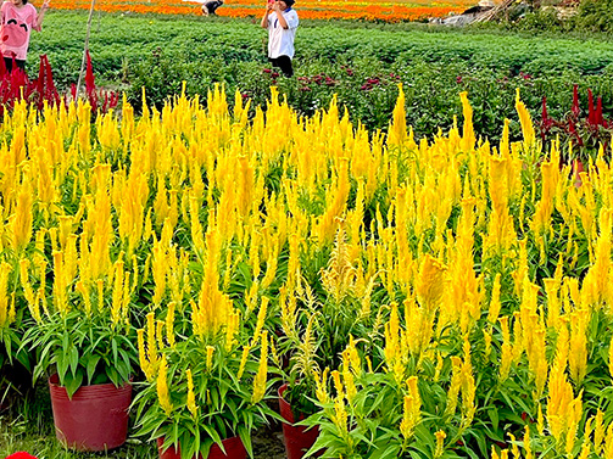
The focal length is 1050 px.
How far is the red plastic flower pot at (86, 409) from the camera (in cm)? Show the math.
Endpoints: (49, 393), (131, 393)
Physical size ≈ 29.6 cm
Size in pixels = 131 - 49 = 82 px
Depth = focal length · physical size / size in pixels = 1050 · 29.6 / 82 = 379.0 cm
